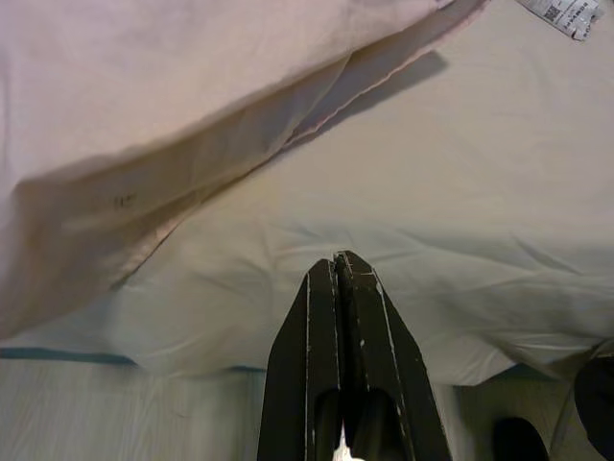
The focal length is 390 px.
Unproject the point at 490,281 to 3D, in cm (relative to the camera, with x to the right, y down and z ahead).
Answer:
(12.2, 3.5, 26.2)

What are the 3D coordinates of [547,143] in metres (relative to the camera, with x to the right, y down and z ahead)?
(0.171, -0.062, 0.278)

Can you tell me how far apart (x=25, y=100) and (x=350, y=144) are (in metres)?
0.180

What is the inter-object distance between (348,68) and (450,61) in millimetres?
131

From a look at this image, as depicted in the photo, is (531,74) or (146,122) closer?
(146,122)

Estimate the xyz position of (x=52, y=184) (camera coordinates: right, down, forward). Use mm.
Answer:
(-103, -18, 156)

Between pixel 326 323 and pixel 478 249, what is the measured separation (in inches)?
8.04

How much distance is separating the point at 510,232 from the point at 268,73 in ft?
0.589

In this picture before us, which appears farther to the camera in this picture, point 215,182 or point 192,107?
point 215,182

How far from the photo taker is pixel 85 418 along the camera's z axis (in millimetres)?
591

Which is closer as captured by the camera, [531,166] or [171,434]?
[531,166]

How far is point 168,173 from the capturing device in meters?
0.197

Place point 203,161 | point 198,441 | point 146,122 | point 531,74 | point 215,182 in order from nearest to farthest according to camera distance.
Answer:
point 146,122, point 203,161, point 215,182, point 531,74, point 198,441

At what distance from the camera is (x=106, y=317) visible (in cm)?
29.8

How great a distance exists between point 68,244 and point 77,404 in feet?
1.774

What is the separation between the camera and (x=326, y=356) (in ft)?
0.231

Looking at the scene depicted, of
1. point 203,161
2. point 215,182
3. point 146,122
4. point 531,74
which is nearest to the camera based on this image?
point 146,122

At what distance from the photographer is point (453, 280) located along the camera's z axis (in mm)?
263

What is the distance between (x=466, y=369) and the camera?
37.8cm

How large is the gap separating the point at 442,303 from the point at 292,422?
0.238 meters

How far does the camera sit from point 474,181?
26.1 centimetres

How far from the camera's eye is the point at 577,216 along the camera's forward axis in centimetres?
25.5

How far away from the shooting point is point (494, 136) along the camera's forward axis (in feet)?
0.911
